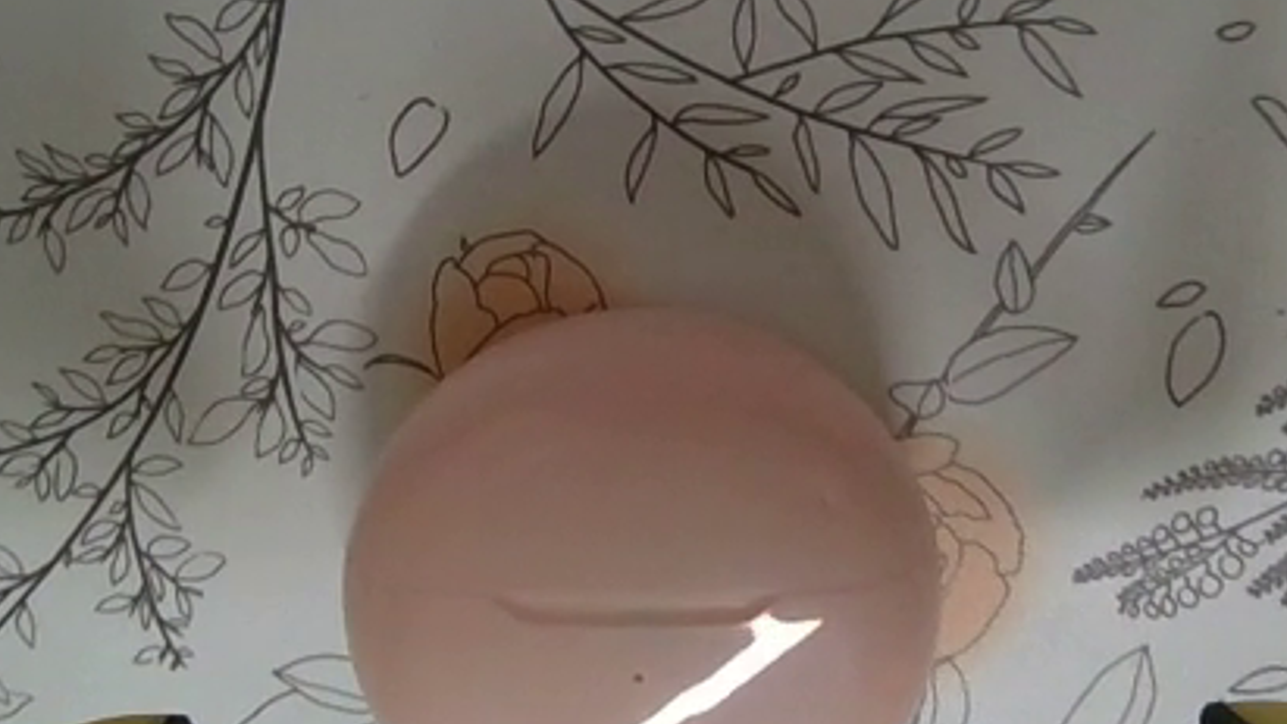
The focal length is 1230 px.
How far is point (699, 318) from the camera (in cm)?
10.4
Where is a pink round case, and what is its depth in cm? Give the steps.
Position in the image: (640, 565)
Endpoints: (346, 587), (937, 587)
Apparent span = 937 − 346 = 591 px
Physical span ≈ 4.9 cm
Distance from the camera = focal length × physical span ÷ apparent span = 1230 × 4.9 ÷ 591 = 10.2 cm
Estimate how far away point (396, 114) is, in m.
0.101
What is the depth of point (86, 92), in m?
0.101
